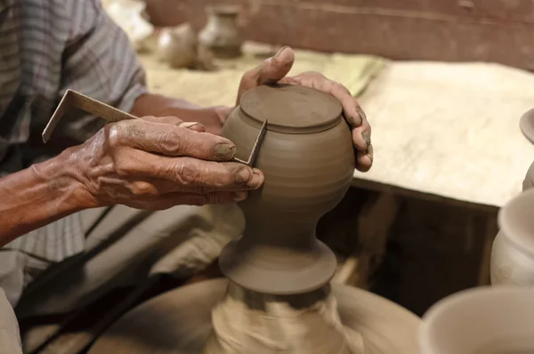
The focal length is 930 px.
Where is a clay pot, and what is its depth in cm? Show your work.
Pixel: (289, 187)
Edges: (277, 293), (300, 87)
Size in pixels = sqrt((300 - 277)^2 + (293 - 87)^2) = 207 px
Actual size: about 19.0 cm
Depth = focal length * actual size / size in pixels = 930 * 19.0 / 207 = 85.4 cm
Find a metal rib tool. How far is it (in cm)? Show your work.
Pixel: (117, 116)
Edges: (57, 108), (260, 145)
Size in pixels = sqrt((260 - 57)^2 + (145 - 108)^2) = 206 px
Actual size: about 18.0 cm
Depth = focal length * actual size / size in pixels = 930 * 18.0 / 206 = 81.3 cm
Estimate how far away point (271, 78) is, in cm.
94.4
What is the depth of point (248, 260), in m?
0.89
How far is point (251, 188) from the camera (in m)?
0.82
